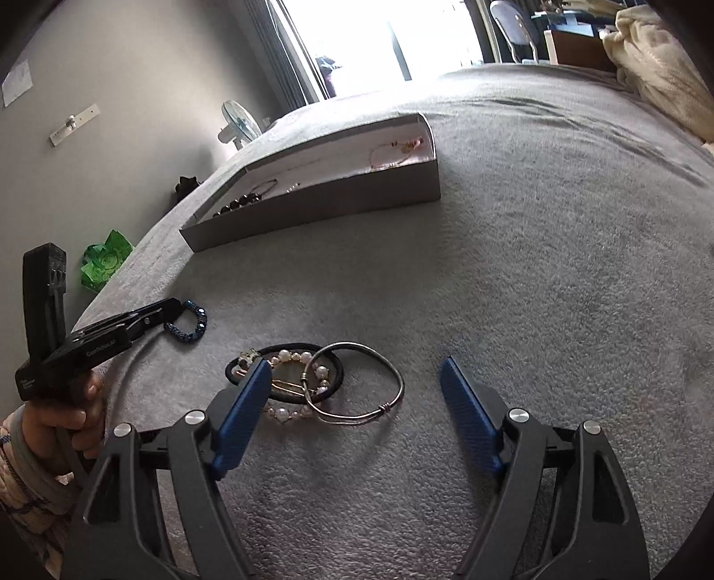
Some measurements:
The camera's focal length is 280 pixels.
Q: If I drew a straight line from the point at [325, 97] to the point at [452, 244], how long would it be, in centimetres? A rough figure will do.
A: Estimated: 286 cm.
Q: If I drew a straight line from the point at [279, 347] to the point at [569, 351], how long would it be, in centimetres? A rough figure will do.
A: Estimated: 15 cm.
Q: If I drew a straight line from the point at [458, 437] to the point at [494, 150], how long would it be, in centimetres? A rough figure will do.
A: Estimated: 28 cm.
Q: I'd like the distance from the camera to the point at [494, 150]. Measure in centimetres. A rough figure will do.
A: I'd estimate 24 cm.
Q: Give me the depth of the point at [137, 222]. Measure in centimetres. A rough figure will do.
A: The camera is 117 cm from the point at [137, 222].
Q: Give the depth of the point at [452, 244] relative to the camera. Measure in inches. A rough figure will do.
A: About 6 in from the camera.
